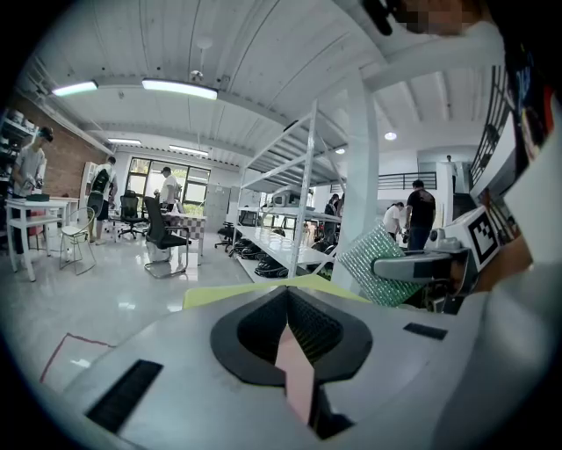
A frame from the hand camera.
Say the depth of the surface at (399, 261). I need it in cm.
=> approx. 12.9 centimetres
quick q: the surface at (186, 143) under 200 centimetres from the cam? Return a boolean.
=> false
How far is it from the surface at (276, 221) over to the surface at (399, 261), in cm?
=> approx. 680.9 centimetres
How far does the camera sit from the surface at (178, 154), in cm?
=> approx. 397.3 centimetres
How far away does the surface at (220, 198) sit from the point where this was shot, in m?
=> approx. 5.014 metres
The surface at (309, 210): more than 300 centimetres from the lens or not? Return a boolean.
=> false
